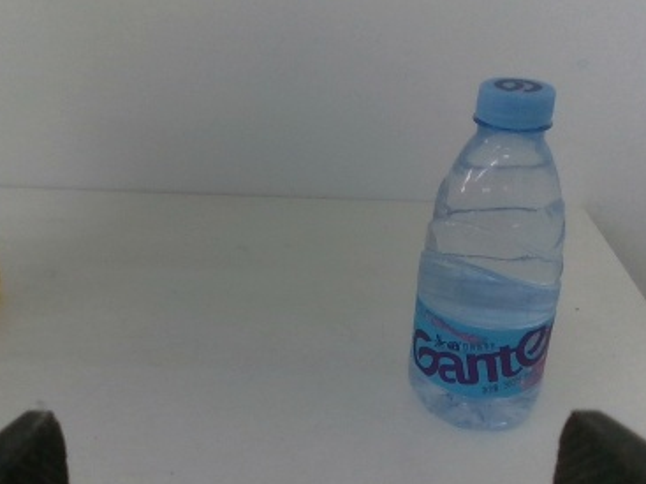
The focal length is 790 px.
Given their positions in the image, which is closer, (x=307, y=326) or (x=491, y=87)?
(x=491, y=87)

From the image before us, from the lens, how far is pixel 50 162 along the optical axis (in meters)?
0.624

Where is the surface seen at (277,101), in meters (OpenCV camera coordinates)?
(-0.035, -0.107, 0.607)

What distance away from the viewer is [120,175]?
0.631m

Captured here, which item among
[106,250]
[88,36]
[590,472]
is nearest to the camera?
[590,472]

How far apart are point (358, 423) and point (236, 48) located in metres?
0.314

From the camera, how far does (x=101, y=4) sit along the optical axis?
569mm

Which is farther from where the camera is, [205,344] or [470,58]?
[470,58]

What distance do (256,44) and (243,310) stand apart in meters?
0.214

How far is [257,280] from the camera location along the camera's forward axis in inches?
20.38

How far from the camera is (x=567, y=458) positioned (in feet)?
0.378

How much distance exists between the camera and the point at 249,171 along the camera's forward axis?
63.3 cm

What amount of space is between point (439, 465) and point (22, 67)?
426 millimetres

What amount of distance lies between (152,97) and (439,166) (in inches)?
9.02

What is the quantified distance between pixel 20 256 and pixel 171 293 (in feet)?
0.384

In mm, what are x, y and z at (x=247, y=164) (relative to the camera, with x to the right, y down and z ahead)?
(-60, -62, 629)

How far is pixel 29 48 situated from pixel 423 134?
0.998 feet

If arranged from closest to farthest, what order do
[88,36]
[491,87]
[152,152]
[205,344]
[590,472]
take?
1. [590,472]
2. [491,87]
3. [205,344]
4. [88,36]
5. [152,152]

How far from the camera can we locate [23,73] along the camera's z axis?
59.0 centimetres

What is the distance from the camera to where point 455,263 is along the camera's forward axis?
0.363 meters

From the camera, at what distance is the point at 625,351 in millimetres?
471

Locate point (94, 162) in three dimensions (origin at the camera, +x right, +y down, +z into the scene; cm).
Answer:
(-18.3, -6.3, 62.5)

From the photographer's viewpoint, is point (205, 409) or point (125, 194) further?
point (125, 194)
